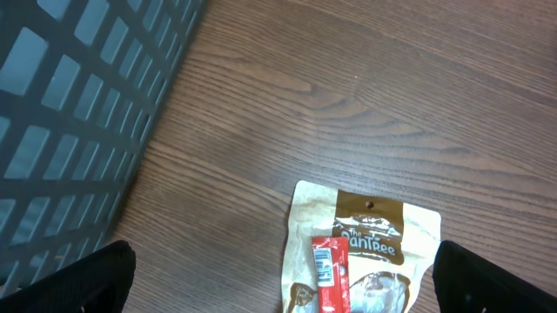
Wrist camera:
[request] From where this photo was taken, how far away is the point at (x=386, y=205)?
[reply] It's roughly 29.0 centimetres from the lens.
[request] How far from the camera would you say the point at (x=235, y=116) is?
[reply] Approximately 30.3 centimetres.
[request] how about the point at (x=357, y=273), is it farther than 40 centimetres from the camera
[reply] No
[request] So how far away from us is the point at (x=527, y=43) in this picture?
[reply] Maybe 32.6 centimetres.
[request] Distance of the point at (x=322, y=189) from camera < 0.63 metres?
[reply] Yes
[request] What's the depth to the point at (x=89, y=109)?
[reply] 17.0 centimetres.
